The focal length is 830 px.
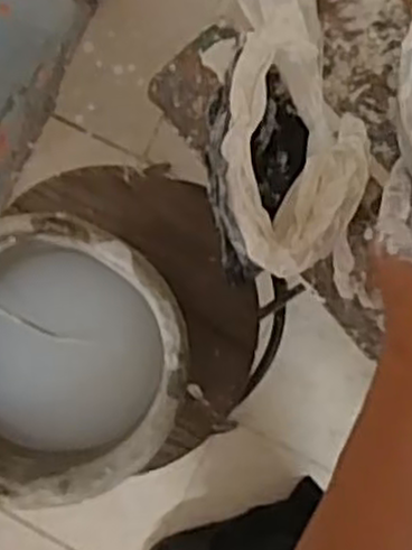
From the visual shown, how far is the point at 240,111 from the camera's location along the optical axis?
0.539 metres

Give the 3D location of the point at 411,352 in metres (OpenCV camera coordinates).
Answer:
(0.111, 0.041, 0.453)

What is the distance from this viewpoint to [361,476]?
42.2 centimetres

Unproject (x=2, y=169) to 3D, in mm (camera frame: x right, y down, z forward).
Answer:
(-303, -159, 1255)

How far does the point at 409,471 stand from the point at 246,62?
0.277 metres

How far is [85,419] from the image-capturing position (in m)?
0.926

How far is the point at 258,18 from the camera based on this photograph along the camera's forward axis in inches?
21.99

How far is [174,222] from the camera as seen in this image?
0.878 m

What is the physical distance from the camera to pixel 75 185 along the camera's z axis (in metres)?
0.876

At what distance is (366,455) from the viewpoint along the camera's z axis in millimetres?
428

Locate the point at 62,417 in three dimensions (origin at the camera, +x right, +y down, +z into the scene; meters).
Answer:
(-0.150, 0.147, 0.910)

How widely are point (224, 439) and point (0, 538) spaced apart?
369mm

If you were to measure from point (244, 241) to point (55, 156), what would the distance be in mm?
789

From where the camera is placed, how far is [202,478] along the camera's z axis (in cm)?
127.7

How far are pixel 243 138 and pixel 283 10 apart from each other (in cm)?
9.6

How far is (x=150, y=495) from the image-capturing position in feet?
4.229
